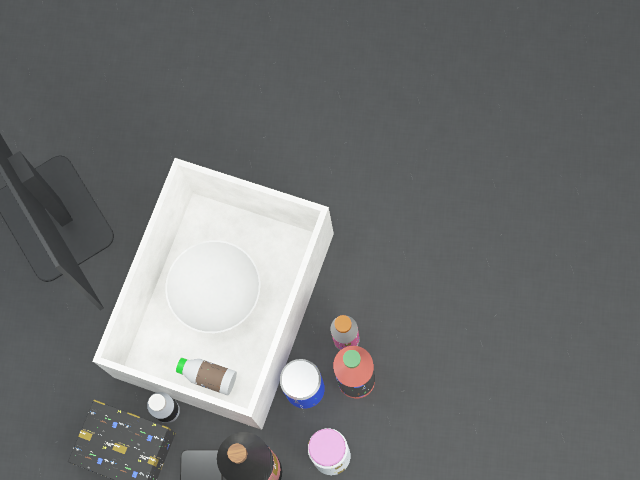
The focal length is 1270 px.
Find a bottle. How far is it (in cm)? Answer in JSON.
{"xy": [207, 374], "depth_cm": 233.8}
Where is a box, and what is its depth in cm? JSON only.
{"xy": [121, 444], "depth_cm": 228.6}
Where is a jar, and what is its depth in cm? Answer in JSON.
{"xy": [329, 451], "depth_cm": 219.1}
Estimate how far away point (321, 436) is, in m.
2.199
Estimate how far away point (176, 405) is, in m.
2.344
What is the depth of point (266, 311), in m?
2.413
